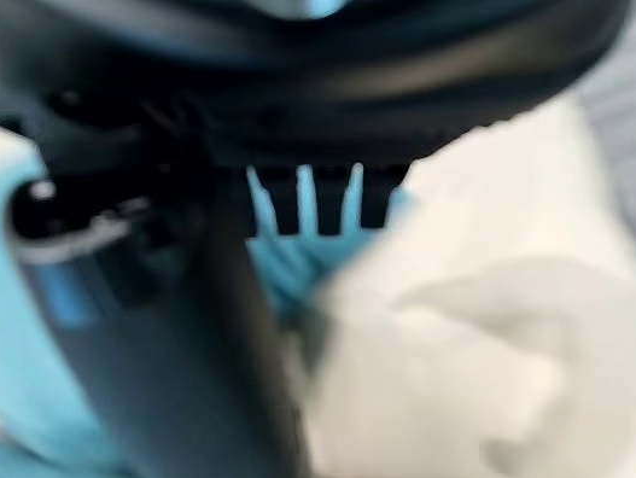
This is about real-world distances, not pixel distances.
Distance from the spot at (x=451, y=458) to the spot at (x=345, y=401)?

110 mm.

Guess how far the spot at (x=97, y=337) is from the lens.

63 mm.

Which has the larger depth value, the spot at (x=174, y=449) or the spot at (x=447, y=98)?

The spot at (x=174, y=449).

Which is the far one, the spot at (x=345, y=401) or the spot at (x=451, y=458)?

The spot at (x=345, y=401).

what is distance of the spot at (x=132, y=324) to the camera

64 mm.

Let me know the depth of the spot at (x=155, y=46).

48 mm.

